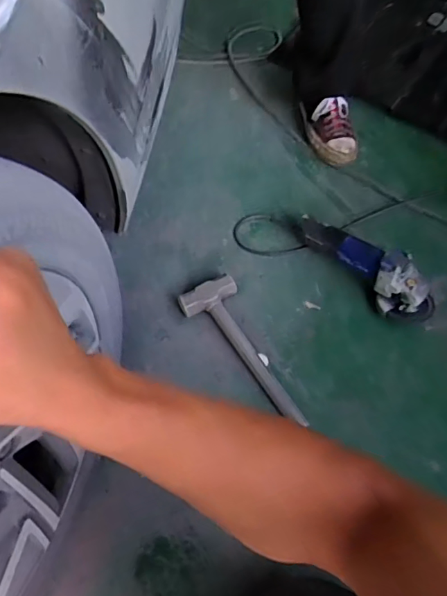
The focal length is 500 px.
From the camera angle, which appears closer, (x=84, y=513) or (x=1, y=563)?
(x=1, y=563)

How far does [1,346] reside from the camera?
22.6 cm

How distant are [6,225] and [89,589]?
0.585 meters

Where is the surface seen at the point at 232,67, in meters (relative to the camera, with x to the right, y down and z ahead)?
(0.022, -0.571, 1.243)

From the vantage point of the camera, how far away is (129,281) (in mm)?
959

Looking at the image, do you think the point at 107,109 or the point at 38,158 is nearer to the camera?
the point at 107,109

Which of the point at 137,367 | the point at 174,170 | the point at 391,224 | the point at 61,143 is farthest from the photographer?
the point at 174,170

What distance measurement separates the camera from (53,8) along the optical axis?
36.5 cm

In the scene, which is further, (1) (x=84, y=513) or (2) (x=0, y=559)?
(1) (x=84, y=513)

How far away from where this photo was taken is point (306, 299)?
97.7 centimetres

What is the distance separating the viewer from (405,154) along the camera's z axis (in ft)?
3.616

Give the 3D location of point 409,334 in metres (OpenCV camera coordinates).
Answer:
(0.344, 0.068, 0.924)

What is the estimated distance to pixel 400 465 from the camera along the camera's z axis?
83.3cm

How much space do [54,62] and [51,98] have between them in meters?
0.026

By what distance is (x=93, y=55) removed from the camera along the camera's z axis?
0.443 meters

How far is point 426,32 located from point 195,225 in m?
0.728

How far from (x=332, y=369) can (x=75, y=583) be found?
0.530 m

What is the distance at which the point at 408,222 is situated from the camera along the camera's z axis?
99.8 centimetres

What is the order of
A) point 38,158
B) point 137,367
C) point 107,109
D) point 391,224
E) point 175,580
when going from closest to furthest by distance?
point 107,109 < point 38,158 < point 175,580 < point 137,367 < point 391,224

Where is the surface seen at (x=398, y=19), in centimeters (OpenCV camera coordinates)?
(42.4, -67.8, 122.4)

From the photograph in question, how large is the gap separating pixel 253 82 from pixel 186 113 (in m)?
0.186

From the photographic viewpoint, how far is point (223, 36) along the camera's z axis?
1296 mm

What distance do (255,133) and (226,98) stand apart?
10.7cm
